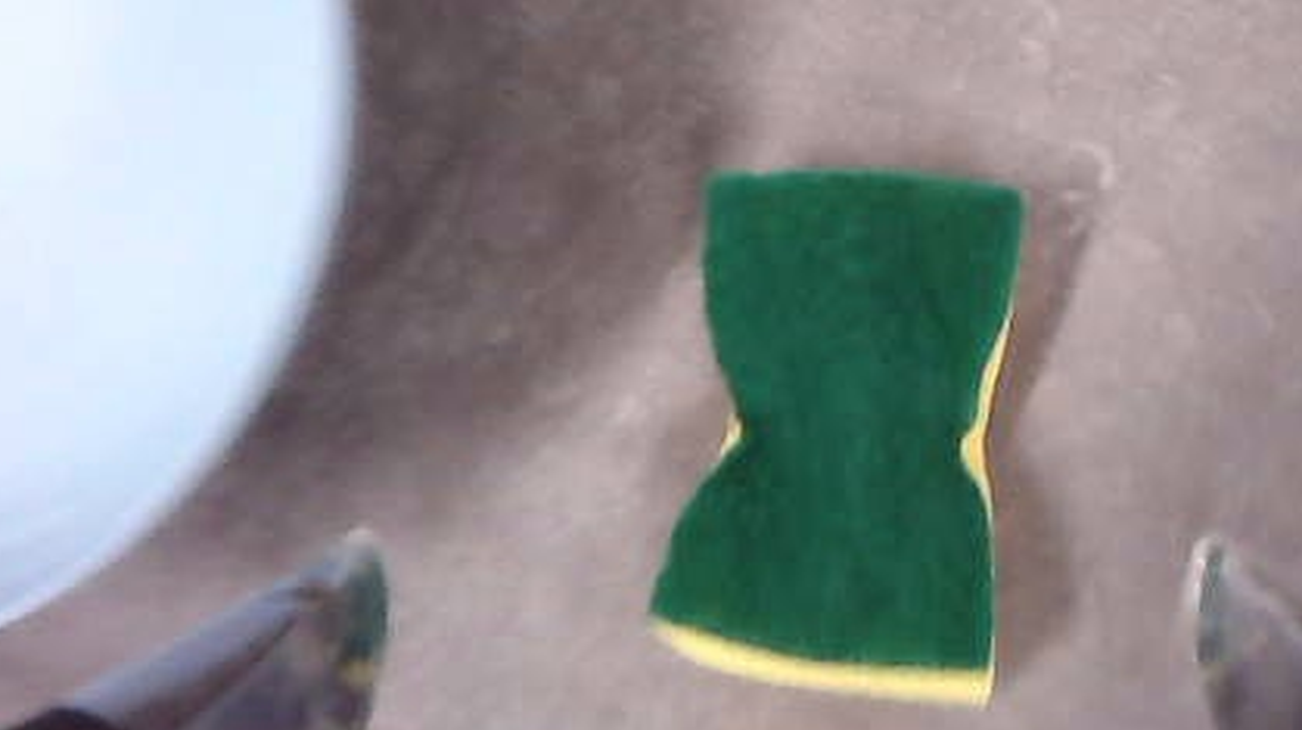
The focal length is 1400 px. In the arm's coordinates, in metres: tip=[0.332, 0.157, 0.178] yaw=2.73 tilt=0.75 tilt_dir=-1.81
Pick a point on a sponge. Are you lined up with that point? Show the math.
Sponge: pixel (828, 560)
Where the gripper would land if lowered straight down: (917, 725)
Gap right in the picture: about -0.014 m
Gap up in the picture: about 0.027 m
Picture right, in the arm's axes = (cos(yaw), sin(yaw)) = (cos(2.73), sin(2.73)) = (-0.916, 0.400)
Picture up, in the arm's axes = (-sin(yaw), cos(yaw)) = (-0.400, -0.916)
Move = gap right * picture right + gap up * picture up = -0.014 * (-0.916, 0.400) + 0.027 * (-0.400, -0.916) = (0.002, -0.030) m
Target = tip + move = (0.332, 0.157) + (0.002, -0.030) = (0.334, 0.127) m
Distance to move = sqrt(0.002^2 + (-0.030)^2) = 0.030 m
Lined up (within 0.02 m)? 0.030 >= 0.02, so no
